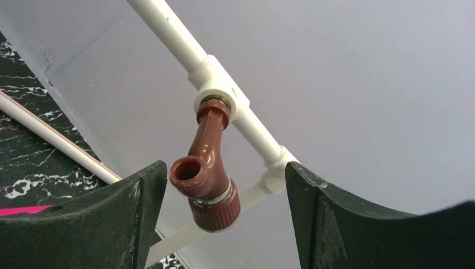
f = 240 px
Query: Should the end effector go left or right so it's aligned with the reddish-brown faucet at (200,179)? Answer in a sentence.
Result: To center on the reddish-brown faucet at (200,179), the arm must translate left.
